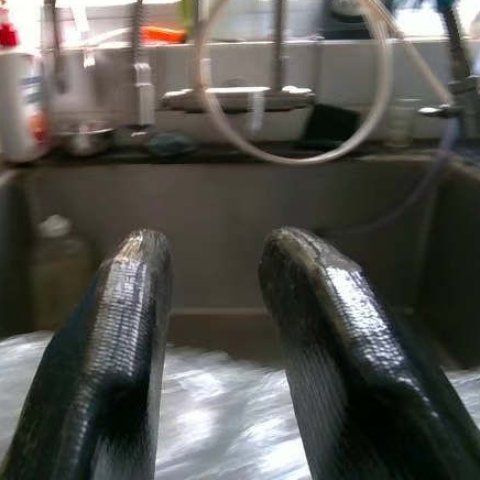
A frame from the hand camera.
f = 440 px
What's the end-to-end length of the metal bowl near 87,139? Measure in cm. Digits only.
7.4
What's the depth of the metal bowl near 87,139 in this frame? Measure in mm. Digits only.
570
